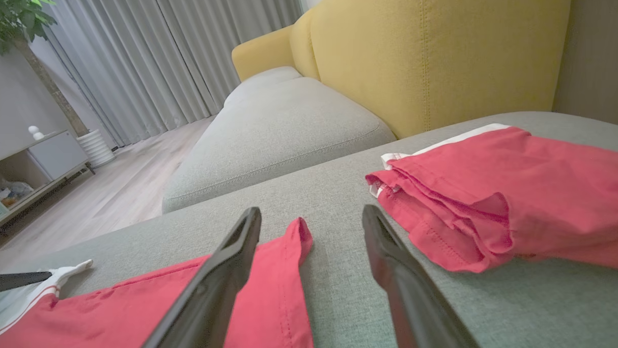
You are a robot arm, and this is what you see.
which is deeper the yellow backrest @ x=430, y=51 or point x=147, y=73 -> point x=147, y=73
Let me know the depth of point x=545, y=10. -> 41.9 cm
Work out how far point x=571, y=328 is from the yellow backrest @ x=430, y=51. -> 44.7 cm
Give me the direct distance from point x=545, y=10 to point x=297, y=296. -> 60.1 cm
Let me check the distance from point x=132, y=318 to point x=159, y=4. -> 387.8 cm
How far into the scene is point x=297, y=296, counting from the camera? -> 14.9 cm
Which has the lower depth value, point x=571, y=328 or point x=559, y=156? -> point x=571, y=328
